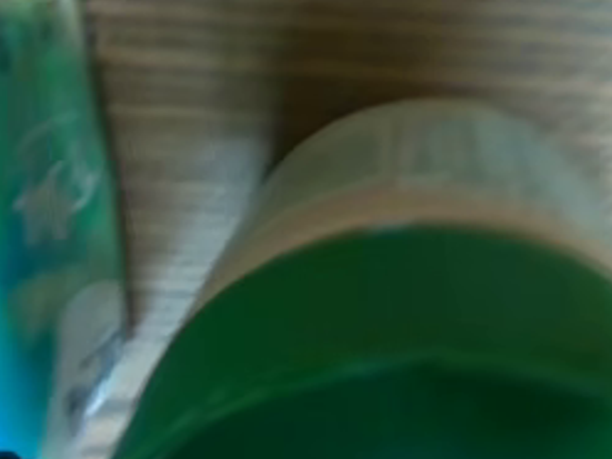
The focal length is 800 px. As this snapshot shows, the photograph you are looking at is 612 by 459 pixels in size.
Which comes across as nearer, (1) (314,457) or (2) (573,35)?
(1) (314,457)

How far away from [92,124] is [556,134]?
0.258 feet

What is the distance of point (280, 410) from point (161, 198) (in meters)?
0.089

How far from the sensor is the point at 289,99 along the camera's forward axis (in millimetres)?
139

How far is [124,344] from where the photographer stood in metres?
0.156

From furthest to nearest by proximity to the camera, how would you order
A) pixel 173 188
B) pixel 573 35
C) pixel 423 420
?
pixel 173 188, pixel 573 35, pixel 423 420

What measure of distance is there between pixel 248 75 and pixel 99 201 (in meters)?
0.033

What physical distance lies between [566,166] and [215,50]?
6.3cm

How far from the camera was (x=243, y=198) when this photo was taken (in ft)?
0.483

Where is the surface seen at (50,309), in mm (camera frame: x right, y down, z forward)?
(-35, 11, 121)

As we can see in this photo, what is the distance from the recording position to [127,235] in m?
0.153

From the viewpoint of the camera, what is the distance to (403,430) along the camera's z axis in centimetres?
6.5

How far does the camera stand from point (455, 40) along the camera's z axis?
5.17 inches

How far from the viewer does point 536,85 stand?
13.2 centimetres

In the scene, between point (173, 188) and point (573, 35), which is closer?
point (573, 35)

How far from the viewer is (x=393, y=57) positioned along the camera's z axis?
5.27 inches

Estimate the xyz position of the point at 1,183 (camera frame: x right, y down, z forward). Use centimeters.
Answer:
(-3.7, -0.6, 10.7)

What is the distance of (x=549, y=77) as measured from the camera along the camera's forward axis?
0.430 ft

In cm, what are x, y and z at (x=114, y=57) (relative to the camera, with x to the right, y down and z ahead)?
(-3.2, -2.9, 14.1)

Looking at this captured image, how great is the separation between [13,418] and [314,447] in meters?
0.059

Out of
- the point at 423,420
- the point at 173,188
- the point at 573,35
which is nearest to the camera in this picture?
the point at 423,420

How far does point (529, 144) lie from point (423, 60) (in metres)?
0.023
